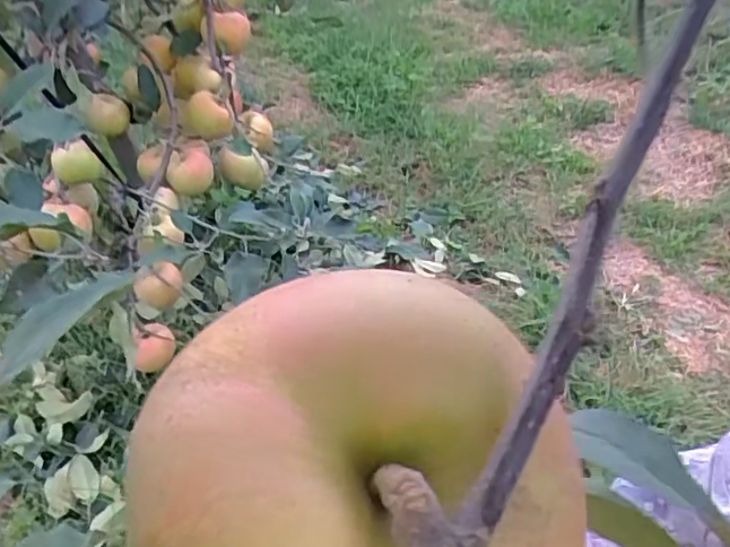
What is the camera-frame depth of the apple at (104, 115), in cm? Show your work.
Edge pixels: (84, 115), (130, 115)
Actual size parallel to the image plane ≈ 8.5 cm
Size in pixels = 130 − 84 = 46 px
Focal length ≈ 650 px
Depth = focal length × actual size ÷ size in pixels = 650 × 8.5 ÷ 46 = 120.1 cm
